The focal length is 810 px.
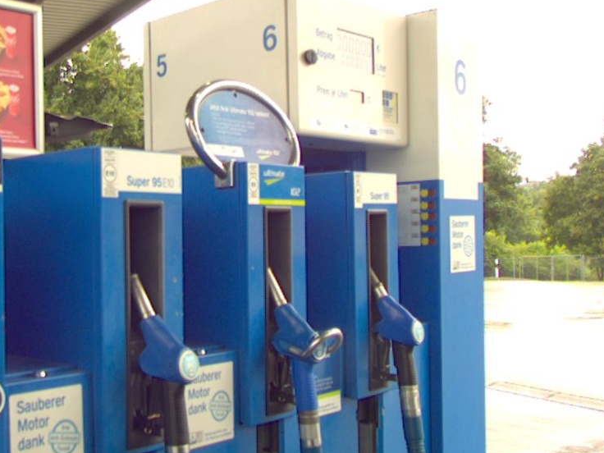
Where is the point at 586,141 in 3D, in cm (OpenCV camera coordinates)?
(1722, -509, 5715)

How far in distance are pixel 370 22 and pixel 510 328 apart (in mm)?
14639

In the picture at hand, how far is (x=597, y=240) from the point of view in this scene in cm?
5998

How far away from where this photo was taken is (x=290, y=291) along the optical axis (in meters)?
27.9

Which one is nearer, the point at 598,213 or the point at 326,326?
the point at 326,326

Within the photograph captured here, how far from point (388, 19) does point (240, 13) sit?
1.25 ft

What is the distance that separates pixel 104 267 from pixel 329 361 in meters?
9.32

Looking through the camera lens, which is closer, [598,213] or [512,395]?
[512,395]

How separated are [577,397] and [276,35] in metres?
7.84

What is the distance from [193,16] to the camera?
212cm

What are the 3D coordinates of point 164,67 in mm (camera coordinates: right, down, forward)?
(-375, -419, 2221)

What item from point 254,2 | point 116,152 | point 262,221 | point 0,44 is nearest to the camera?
point 0,44

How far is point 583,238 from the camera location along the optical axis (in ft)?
207

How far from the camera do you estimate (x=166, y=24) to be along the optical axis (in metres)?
2.22

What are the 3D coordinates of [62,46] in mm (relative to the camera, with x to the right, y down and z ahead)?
(-491, -363, 1637)

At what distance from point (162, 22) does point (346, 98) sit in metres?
0.52

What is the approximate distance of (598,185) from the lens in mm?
55984

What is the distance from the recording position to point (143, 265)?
6.49 ft

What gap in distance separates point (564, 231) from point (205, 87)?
6092cm

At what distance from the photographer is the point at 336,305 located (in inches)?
853

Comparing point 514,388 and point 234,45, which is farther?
point 514,388

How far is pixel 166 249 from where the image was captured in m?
1.80

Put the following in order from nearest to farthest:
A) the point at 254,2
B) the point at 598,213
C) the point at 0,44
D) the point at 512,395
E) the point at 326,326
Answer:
the point at 0,44 < the point at 254,2 < the point at 512,395 < the point at 326,326 < the point at 598,213
